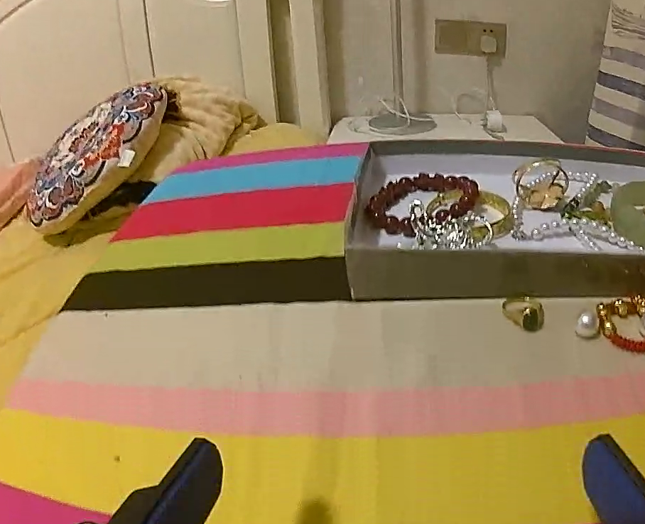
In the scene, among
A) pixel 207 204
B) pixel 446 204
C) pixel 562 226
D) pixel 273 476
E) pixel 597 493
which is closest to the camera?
pixel 597 493

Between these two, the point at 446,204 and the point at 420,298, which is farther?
the point at 446,204

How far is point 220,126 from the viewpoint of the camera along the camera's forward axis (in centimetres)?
92.6

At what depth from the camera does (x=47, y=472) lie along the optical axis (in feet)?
0.541

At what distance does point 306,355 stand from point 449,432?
78 mm

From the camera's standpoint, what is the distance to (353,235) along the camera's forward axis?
0.242m

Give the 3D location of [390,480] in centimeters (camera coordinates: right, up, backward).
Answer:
(2.3, -8.0, -14.5)

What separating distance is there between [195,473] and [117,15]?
47.81 inches

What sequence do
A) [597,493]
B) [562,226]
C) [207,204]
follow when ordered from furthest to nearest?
1. [207,204]
2. [562,226]
3. [597,493]

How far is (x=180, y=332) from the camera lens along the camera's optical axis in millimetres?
235

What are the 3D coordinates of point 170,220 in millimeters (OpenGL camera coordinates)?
(-131, 38, -359)

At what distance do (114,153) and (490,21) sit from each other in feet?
2.852

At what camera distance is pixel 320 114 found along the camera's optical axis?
3.396ft

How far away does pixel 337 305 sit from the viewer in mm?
233

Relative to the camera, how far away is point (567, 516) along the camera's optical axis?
11.6 cm

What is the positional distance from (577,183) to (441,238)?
16.8 cm

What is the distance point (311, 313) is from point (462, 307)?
0.079m

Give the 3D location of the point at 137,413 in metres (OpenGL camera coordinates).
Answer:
(-0.092, -0.069, -0.189)

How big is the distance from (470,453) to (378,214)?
175 mm

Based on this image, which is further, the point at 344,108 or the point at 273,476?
the point at 344,108

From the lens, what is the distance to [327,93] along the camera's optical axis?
103.4 centimetres

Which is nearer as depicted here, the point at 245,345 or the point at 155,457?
the point at 155,457

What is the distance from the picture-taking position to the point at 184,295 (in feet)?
0.866
